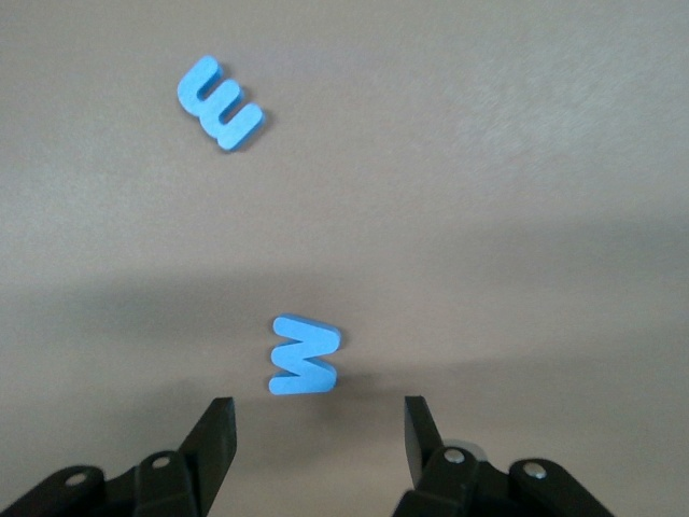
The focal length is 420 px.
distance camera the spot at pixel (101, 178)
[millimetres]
193
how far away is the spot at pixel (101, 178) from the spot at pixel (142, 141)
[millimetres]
26
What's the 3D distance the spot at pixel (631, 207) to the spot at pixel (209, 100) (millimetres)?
196
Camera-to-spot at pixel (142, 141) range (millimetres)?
191
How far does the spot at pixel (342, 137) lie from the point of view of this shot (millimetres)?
189
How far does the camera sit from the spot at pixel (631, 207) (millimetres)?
189
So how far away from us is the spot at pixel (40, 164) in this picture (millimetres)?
193
